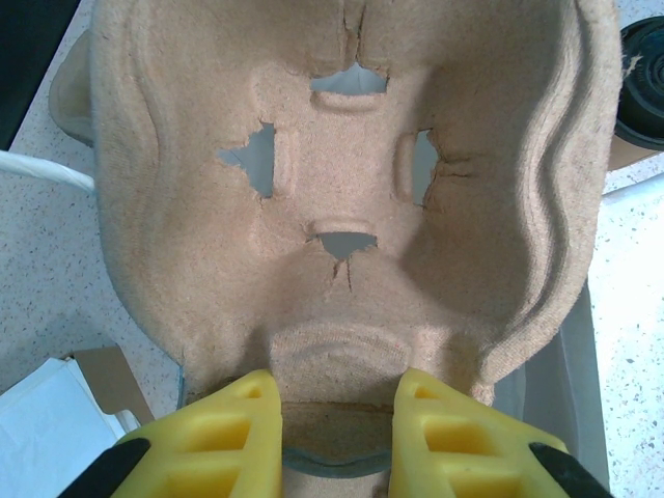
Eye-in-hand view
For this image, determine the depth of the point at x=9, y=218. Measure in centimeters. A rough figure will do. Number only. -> 43
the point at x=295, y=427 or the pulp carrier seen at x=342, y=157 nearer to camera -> point at x=295, y=427
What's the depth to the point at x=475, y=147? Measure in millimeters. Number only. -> 93
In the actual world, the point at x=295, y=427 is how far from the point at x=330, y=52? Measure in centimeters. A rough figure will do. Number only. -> 8
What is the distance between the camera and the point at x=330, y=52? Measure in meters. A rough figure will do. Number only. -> 0.09
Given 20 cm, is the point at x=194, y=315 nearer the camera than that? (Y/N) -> Y.
